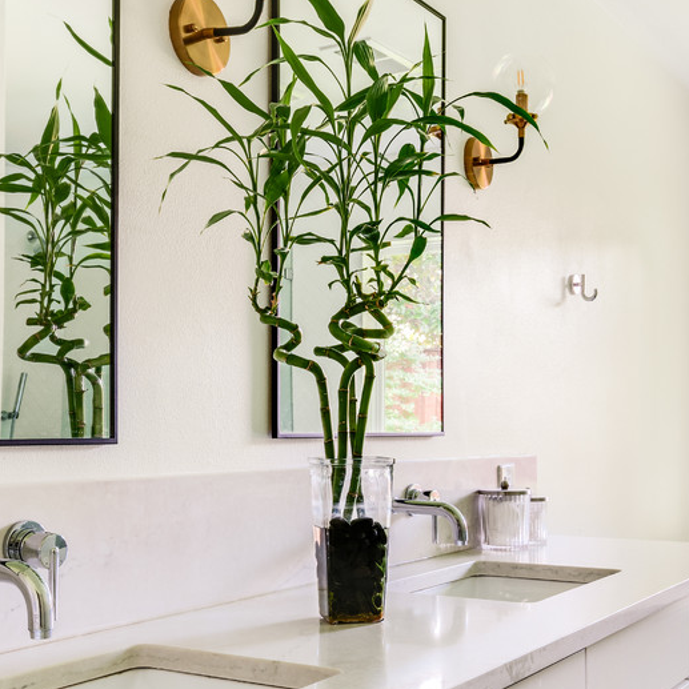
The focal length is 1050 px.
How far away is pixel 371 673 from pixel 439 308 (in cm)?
128

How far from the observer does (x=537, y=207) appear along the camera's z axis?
2760mm

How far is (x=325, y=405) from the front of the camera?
4.95 ft

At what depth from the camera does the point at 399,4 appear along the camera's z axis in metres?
2.22

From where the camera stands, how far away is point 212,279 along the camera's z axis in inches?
66.7

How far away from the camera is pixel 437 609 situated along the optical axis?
5.01ft

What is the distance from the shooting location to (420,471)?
7.06ft

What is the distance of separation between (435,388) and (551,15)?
1.22 meters

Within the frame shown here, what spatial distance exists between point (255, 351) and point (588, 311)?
1.54 metres

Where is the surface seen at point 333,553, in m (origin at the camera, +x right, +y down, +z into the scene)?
(-0.01, 0.29, 1.41)

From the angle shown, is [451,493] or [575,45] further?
[575,45]

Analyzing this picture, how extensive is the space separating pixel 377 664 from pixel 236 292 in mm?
763

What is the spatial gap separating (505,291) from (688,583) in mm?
1028

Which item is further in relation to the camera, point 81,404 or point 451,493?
point 451,493

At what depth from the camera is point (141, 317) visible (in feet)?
5.11

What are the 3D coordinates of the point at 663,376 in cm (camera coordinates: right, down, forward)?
(114, 11, 369)

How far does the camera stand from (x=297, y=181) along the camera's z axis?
1859mm

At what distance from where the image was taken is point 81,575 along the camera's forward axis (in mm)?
1363

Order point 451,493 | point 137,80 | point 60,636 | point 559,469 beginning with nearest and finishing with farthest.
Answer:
point 60,636 < point 137,80 < point 451,493 < point 559,469

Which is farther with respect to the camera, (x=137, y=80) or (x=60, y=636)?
(x=137, y=80)

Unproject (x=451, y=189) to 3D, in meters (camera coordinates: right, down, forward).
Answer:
(0.24, -0.34, 2.36)

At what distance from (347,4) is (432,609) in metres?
1.17

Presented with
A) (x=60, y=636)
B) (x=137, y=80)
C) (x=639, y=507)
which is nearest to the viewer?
(x=60, y=636)
